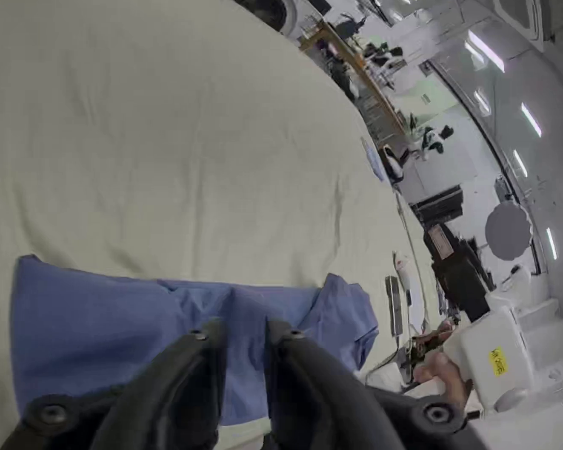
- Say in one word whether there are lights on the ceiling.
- Yes
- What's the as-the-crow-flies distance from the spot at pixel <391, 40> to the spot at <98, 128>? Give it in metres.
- 7.504 meters
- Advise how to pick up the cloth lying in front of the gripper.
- Pinch a raised fold and lift gently.
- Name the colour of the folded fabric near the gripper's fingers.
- The folded fabric is blue.
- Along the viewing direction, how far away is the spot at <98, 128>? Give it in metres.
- 0.172 meters
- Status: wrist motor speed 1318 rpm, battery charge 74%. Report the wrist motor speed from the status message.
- The wrist motor speed is 1318 rpm.
